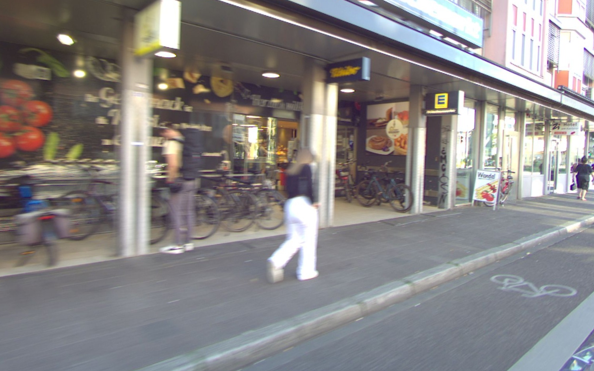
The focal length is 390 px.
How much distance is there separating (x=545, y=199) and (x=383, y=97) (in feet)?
21.9

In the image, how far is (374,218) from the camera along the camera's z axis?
27.8 ft

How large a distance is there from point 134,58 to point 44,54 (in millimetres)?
3064

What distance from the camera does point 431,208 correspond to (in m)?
10.5

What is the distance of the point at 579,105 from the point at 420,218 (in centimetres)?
1016

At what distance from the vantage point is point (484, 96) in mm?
11477

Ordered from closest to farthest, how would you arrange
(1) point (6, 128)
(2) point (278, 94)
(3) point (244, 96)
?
(1) point (6, 128), (3) point (244, 96), (2) point (278, 94)

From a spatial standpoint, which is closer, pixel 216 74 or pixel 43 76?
pixel 43 76

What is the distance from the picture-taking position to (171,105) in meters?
8.16

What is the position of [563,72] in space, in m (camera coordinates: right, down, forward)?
(10.77, -4.42, 16.40)

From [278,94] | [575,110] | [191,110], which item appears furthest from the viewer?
[575,110]

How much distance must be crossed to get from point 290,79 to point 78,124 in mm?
4834

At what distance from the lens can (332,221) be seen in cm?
742

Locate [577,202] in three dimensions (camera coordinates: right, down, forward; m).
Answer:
(9.12, 0.52, 13.48)

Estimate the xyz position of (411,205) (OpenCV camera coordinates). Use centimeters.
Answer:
(269, 44, 952)

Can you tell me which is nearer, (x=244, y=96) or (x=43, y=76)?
(x=43, y=76)

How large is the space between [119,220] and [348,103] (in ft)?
28.8

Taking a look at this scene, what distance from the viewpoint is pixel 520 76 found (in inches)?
404

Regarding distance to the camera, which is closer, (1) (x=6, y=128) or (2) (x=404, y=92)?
(1) (x=6, y=128)

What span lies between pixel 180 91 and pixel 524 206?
10.1m

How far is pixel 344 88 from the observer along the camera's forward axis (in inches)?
392

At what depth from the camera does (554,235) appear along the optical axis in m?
8.39

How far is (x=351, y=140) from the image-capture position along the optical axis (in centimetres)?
1259
